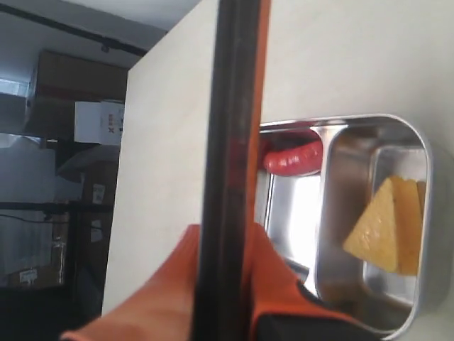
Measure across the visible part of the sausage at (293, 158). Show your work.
Real span ≈ 2.8 cm
Edge pixels: (291, 148), (297, 175)
Span in pixels = √((297 - 291)² + (175 - 148)²) = 28 px
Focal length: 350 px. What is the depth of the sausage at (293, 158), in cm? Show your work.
Depth = focal length · real span / span in pixels = 350 · 2.8 / 28 = 35.0 cm
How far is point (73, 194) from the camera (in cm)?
228.3
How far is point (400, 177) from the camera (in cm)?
25.7
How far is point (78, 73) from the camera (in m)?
2.09
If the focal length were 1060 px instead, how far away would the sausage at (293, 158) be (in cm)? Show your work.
Depth = focal length · real span / span in pixels = 1060 · 2.8 / 28 = 106.0 cm
